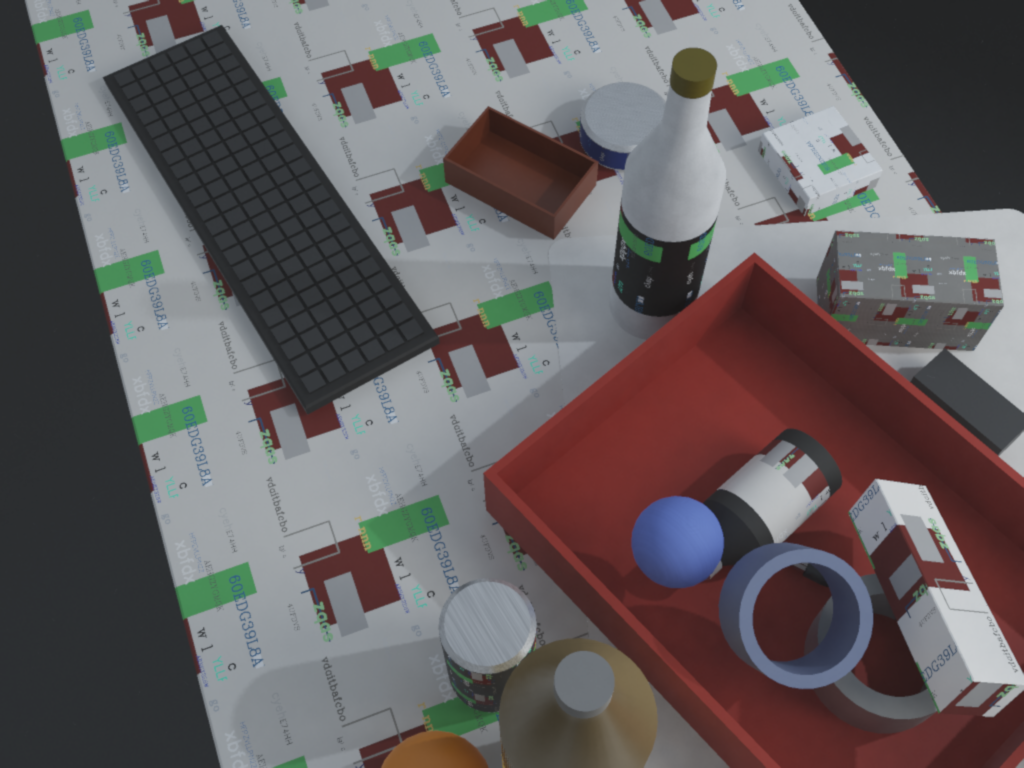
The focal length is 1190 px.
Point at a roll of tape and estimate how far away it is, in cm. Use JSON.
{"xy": [841, 630], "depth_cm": 83.8}
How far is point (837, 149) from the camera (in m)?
1.103
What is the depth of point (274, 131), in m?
1.132
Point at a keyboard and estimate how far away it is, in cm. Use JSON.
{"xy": [270, 219], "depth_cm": 108.4}
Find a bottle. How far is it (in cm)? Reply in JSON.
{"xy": [773, 494], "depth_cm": 90.0}
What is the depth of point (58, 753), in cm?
172.0
